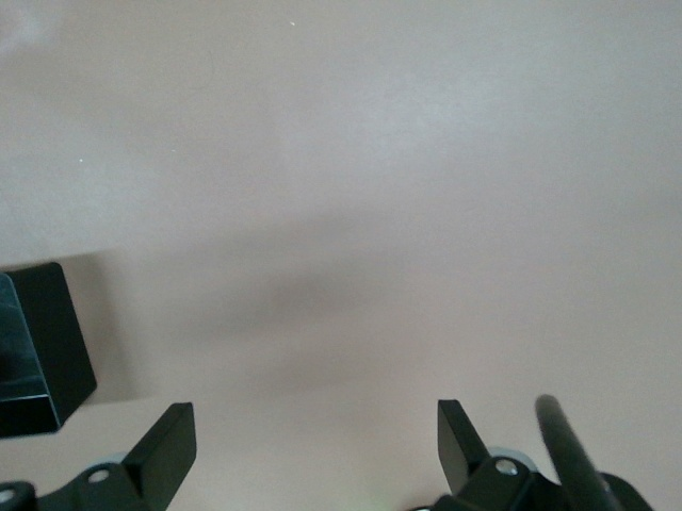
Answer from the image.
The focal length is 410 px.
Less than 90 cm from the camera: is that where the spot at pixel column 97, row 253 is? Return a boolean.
true
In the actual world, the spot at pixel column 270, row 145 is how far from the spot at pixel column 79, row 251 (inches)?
Straight line: 13.6 in.
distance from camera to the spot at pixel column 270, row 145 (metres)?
Roughly 0.582 m.
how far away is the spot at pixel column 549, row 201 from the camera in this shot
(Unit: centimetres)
That's 57.8 cm.
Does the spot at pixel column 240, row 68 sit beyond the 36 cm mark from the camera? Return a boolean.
true
